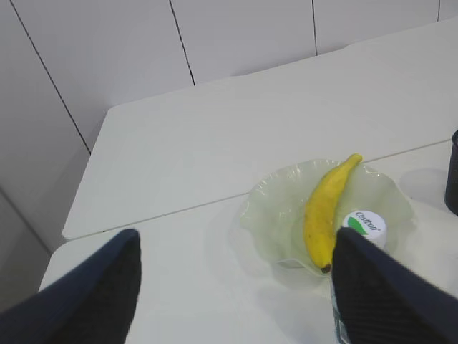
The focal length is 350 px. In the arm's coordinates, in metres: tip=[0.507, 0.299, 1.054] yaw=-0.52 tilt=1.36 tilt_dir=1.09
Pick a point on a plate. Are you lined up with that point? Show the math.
Plate: at (275, 211)
Going straight down, the gripper lands: below the picture
Gap right in the picture ≈ 0.019 m
Gap up in the picture ≈ 0.323 m
Picture right, in the arm's axes = (cos(yaw), sin(yaw)) = (cos(-0.52), sin(-0.52)) = (0.868, -0.497)
Picture up, in the arm's axes = (-sin(yaw), cos(yaw)) = (0.497, 0.868)
Move = gap right · picture right + gap up · picture up = 0.019 · (0.868, -0.497) + 0.323 · (0.497, 0.868) = (0.177, 0.271) m
New position = tip + move = (0.507, 0.299) + (0.177, 0.271) = (0.684, 0.570) m
Distance to move = √(0.177² + 0.271²) = 0.324 m
Lined up (within 0.02 m)? 0.324 ≥ 0.02, so no
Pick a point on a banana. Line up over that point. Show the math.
Banana: at (323, 213)
Going straight down, the gripper lands: below the picture
Gap right in the picture ≈ 0.081 m
Gap up in the picture ≈ 0.275 m
Picture right, in the arm's axes = (cos(yaw), sin(yaw)) = (cos(-0.52), sin(-0.52)) = (0.868, -0.497)
Picture up, in the arm's axes = (-sin(yaw), cos(yaw)) = (0.497, 0.868)
Move = gap right · picture right + gap up · picture up = 0.081 · (0.868, -0.497) + 0.275 · (0.497, 0.868) = (0.207, 0.198) m
New position = tip + move = (0.507, 0.299) + (0.207, 0.198) = (0.714, 0.497) m
Distance to move = √(0.207² + 0.198²) = 0.286 m
Already lined up (within 0.02 m)? 0.286 ≥ 0.02, so no
